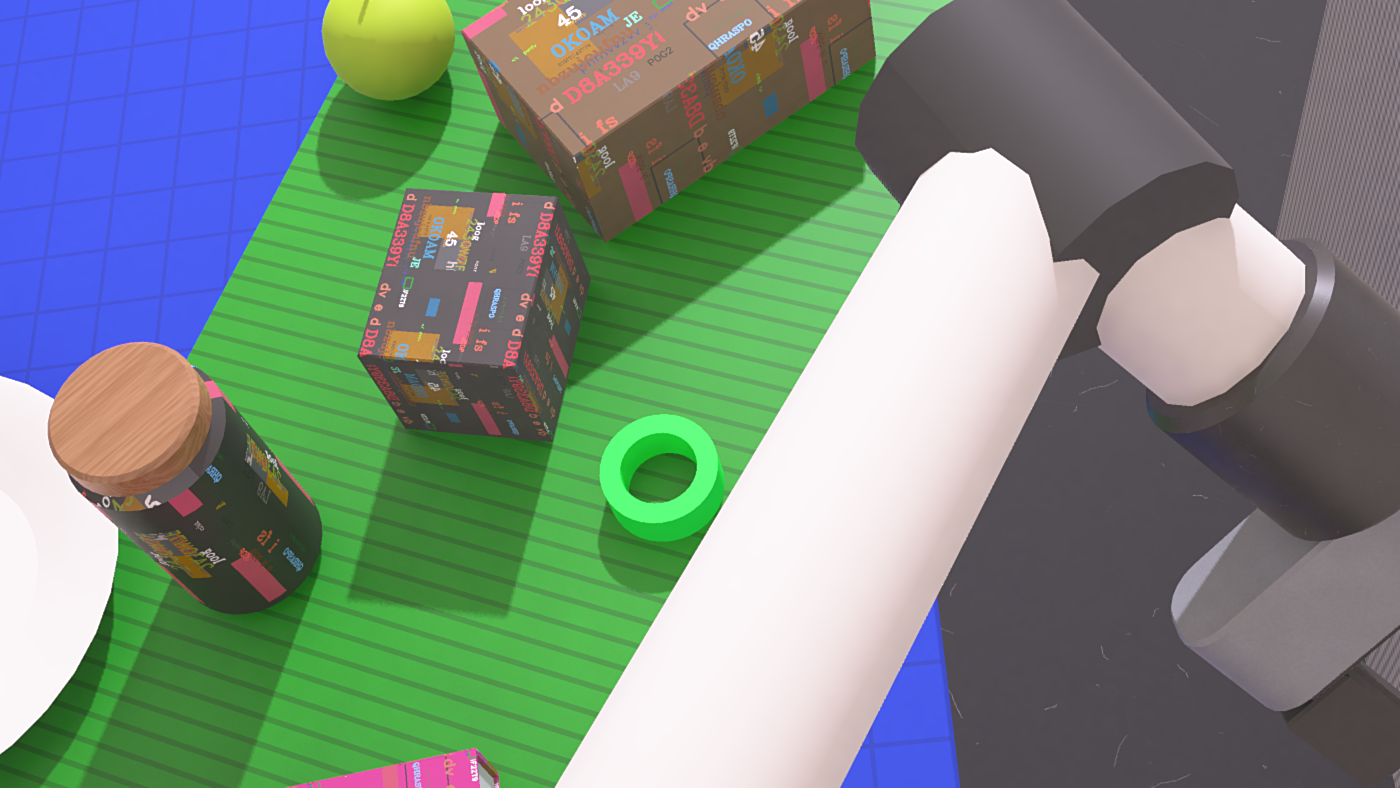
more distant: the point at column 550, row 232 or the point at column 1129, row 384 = point at column 1129, row 384
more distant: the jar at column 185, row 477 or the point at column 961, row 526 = jar at column 185, row 477
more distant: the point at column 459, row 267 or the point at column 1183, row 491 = point at column 1183, row 491
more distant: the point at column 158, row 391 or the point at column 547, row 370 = point at column 547, row 370
